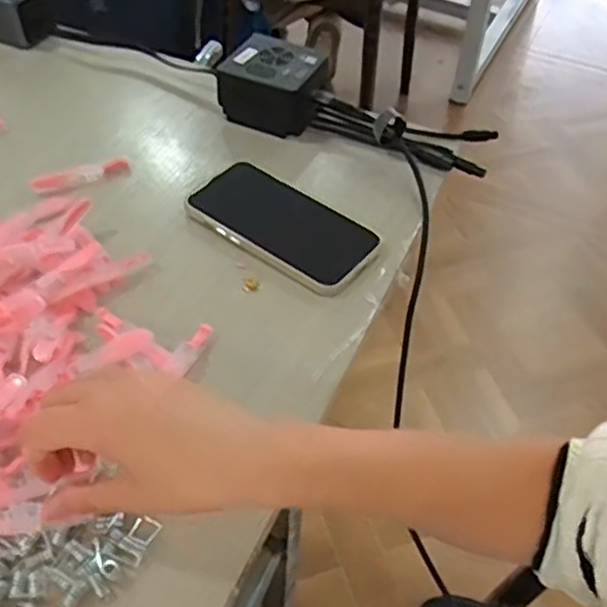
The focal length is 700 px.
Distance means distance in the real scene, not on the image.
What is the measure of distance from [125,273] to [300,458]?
22.7 centimetres

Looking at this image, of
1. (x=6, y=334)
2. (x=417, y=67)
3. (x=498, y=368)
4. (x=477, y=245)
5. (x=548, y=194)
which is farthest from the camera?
(x=417, y=67)

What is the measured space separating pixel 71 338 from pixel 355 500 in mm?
224

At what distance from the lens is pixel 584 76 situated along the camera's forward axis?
2.102 metres

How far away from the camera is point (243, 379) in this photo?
1.457ft

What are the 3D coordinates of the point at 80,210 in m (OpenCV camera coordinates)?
(-0.160, -0.066, 0.508)

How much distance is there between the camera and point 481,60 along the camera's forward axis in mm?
1855

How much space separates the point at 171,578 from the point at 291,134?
38.8cm

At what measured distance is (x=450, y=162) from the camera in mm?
581

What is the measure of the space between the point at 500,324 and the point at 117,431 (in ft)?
3.991

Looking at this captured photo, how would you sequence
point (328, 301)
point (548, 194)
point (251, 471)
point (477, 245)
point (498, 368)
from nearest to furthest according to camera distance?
point (251, 471), point (328, 301), point (498, 368), point (477, 245), point (548, 194)

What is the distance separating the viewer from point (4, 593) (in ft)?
1.141

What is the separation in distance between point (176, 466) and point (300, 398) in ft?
0.448

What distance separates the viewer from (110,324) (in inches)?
18.08

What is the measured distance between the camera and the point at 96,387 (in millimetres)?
335

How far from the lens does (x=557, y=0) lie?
235.8cm

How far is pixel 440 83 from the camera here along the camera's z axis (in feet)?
6.459

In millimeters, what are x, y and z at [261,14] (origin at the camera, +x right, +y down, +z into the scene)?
(-108, -750, 1840)

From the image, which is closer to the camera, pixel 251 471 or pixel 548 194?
pixel 251 471

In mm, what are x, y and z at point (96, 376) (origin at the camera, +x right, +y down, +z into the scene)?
(-101, 36, 343)

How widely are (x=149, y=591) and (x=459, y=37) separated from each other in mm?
1945

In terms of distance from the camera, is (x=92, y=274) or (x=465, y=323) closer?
(x=92, y=274)

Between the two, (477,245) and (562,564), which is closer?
(562,564)
